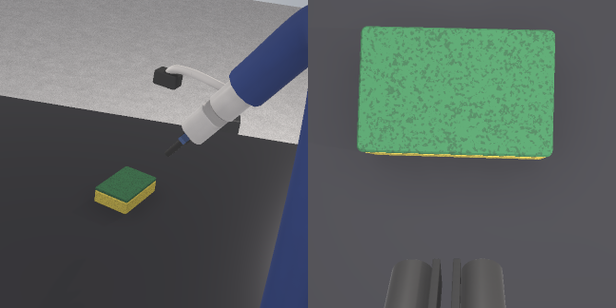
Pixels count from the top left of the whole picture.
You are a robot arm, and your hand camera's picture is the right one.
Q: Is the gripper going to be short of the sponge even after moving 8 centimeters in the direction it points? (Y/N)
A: Y
